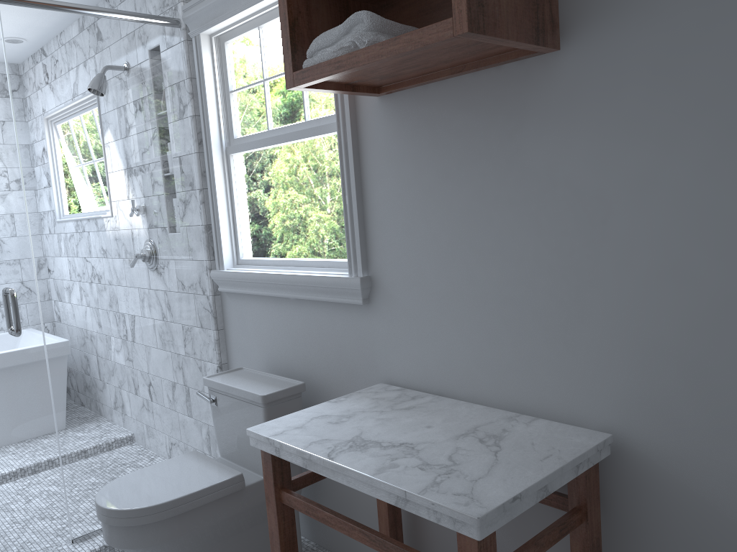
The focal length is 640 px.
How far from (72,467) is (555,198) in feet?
15.2

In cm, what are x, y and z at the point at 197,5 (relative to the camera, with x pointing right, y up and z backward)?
(-71, 113, -267)

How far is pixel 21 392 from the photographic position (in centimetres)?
517

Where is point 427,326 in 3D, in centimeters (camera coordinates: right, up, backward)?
(18, -16, -201)

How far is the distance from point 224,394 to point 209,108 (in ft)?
4.01

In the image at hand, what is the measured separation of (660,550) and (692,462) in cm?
25

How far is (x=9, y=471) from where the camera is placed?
462 centimetres

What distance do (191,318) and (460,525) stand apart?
452 centimetres

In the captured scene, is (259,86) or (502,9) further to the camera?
(259,86)

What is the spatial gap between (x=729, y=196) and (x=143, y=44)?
631 cm

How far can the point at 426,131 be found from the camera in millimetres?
1900

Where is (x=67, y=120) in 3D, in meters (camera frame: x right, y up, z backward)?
(-3.10, 1.60, -6.57)

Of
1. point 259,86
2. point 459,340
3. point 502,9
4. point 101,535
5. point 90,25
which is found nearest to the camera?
point 502,9

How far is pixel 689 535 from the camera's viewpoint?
1.48 meters

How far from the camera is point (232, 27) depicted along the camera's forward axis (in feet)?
8.63

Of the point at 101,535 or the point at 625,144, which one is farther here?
the point at 101,535

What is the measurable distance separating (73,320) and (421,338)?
497 centimetres

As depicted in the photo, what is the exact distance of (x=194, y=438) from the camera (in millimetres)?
5306

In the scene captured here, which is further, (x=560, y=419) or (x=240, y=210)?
(x=240, y=210)

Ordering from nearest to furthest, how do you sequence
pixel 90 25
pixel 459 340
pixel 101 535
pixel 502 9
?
pixel 502 9 → pixel 459 340 → pixel 101 535 → pixel 90 25

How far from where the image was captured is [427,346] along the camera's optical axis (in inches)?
79.3

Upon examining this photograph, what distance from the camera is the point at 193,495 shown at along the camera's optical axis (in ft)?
7.02

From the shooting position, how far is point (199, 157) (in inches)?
112
